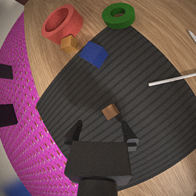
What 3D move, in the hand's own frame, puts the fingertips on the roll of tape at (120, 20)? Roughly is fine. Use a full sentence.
Getting the fingertips onto the roll of tape at (120, 20) requires moving 0.04 meters to the right, 0.17 meters up and 0.08 meters forward.
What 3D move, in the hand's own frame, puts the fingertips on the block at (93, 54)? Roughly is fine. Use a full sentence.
Getting the fingertips onto the block at (93, 54) requires moving 0.01 meters to the left, 0.11 meters up and 0.04 meters forward.
